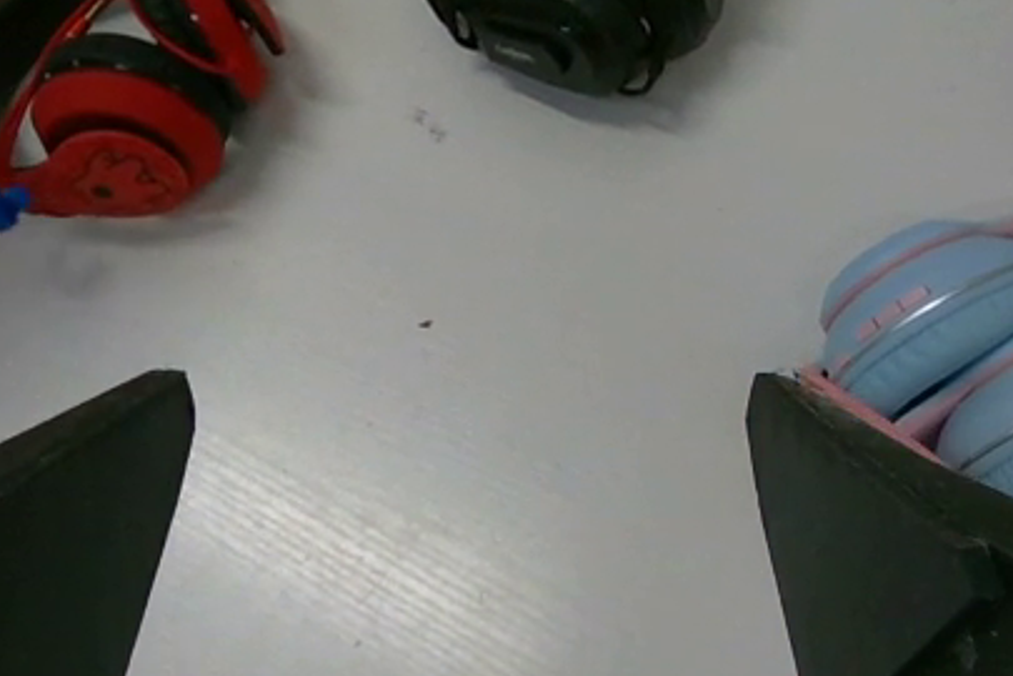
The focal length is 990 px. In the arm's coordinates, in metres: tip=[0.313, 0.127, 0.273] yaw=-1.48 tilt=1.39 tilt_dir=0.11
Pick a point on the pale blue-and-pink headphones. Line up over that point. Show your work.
Pale blue-and-pink headphones: at (1006, 366)
Going straight down, the gripper lands at: (590, 655)
Offset right in the picture: about 0.147 m
Offset up in the picture: about 0.076 m
Picture right, in the arm's axes = (cos(yaw), sin(yaw)) = (cos(-1.48), sin(-1.48)) = (0.091, -0.996)
Picture up, in the arm's axes = (-sin(yaw), cos(yaw)) = (0.996, 0.091)
Move = offset right * picture right + offset up * picture up = 0.147 * (0.091, -0.996) + 0.076 * (0.996, 0.091) = (0.089, -0.139) m
Goal = tip + move = (0.313, 0.127) + (0.089, -0.139) = (0.402, -0.012) m
Distance to move = sqrt(0.089^2 + (-0.139)^2) = 0.165 m
Lined up to begin with (within 0.02 m)? 0.165 >= 0.02, so no
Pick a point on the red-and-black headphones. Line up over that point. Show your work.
Red-and-black headphones: at (106, 91)
Going straight down, the gripper lands at: (590, 655)
Offset right in the picture: about -0.194 m
Offset up in the picture: about 0.219 m
Picture right, in the arm's axes = (cos(yaw), sin(yaw)) = (cos(-1.48), sin(-1.48)) = (0.091, -0.996)
Picture up, in the arm's axes = (-sin(yaw), cos(yaw)) = (0.996, 0.091)
Move = offset right * picture right + offset up * picture up = -0.194 * (0.091, -0.996) + 0.219 * (0.996, 0.091) = (0.200, 0.213) m
Goal = tip + move = (0.313, 0.127) + (0.200, 0.213) = (0.513, 0.340) m
Distance to move = sqrt(0.200^2 + 0.213^2) = 0.292 m
Lined up to begin with (within 0.02 m)? 0.292 >= 0.02, so no
